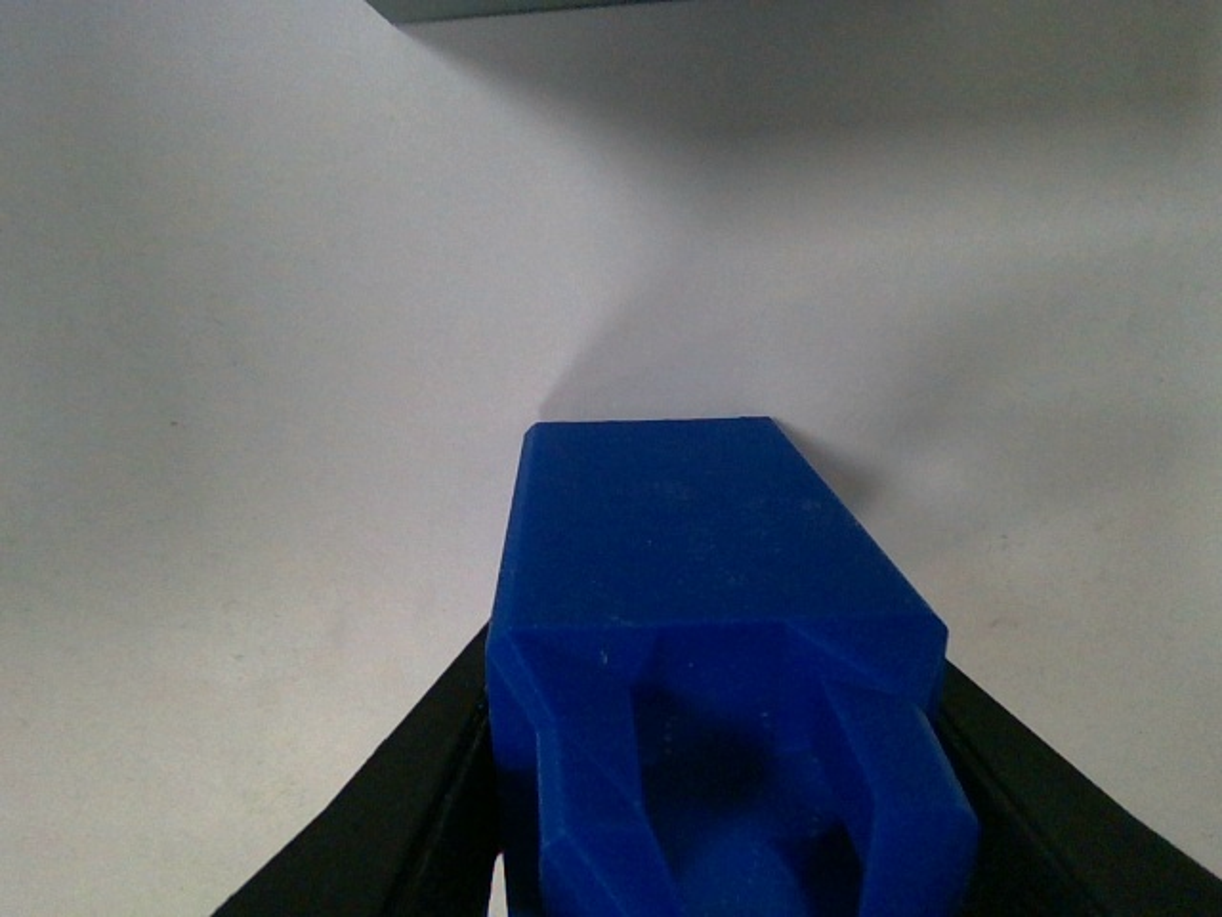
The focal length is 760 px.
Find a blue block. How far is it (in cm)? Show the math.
Pixel: (715, 660)
Endpoints: (489, 675), (942, 664)
Size in the image = √((942 − 489)² + (675 − 664)²) = 453 px
Real size ≈ 4.4 cm
Depth = focal length × real size / size in the image = 760 × 4.4 / 453 = 7.4 cm
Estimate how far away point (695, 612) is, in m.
0.07
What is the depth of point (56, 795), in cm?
16.0
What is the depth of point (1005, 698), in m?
0.17
